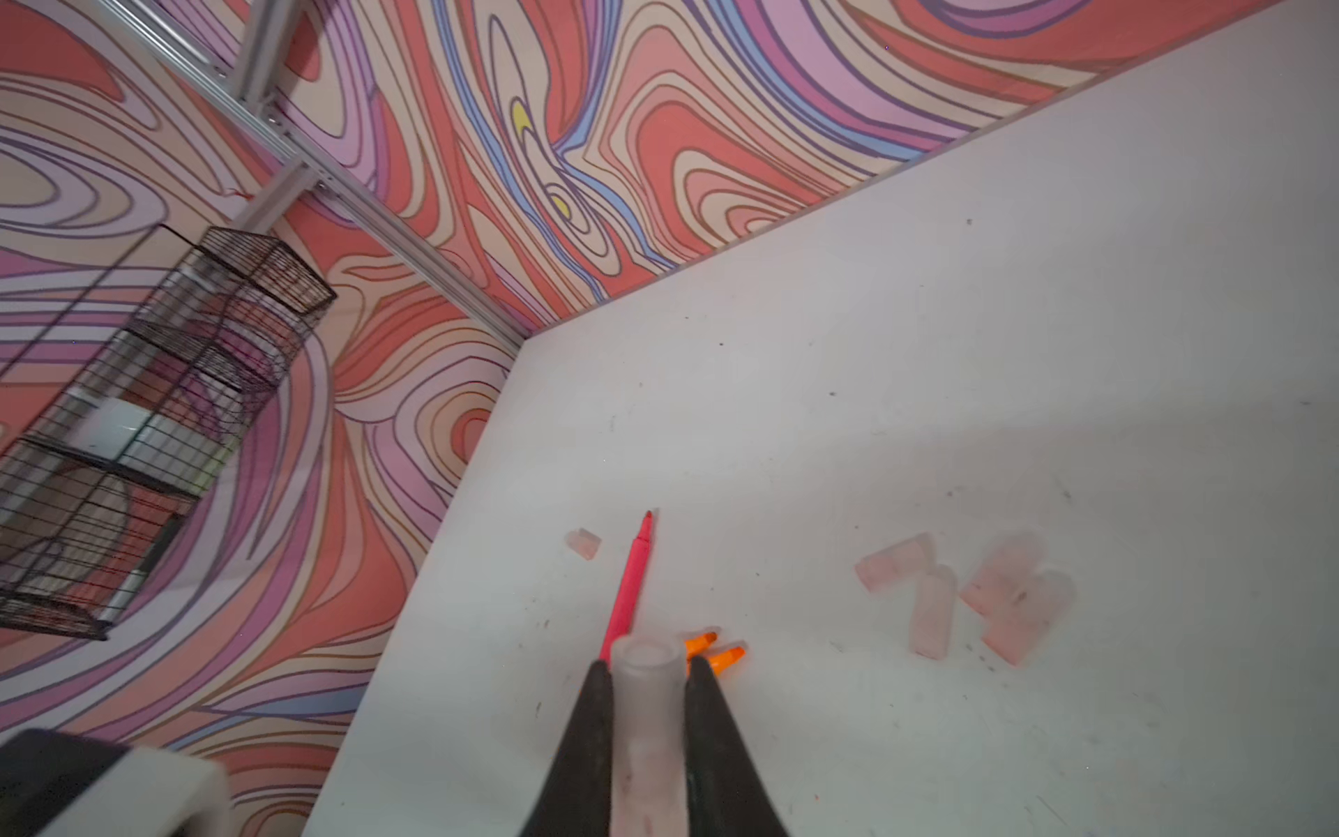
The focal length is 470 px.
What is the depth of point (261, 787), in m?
0.54
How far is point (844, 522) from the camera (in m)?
0.30
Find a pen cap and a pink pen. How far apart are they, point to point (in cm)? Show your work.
Pen cap: pixel (648, 658), depth ≈ 8.7 cm
Pink pen: pixel (630, 588), depth ≈ 37.2 cm
Difference in the image plane ≈ 8.6 cm
Depth difference = 37.2 − 8.7 = 28.5 cm
Total distance = √(difference in the image plane² + depth difference²) = √(8.6² + 28.5²) = 29.8 cm
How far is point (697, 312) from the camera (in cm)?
52.4
